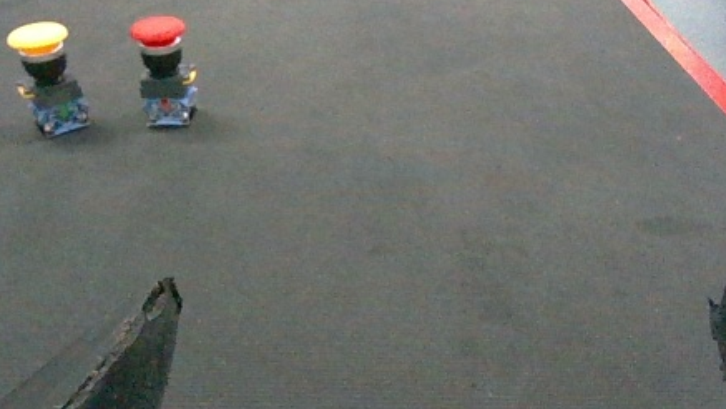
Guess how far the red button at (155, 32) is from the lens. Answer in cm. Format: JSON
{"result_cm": 47.4}
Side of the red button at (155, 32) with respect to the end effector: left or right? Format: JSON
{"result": "left"}
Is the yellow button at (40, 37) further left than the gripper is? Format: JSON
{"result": true}
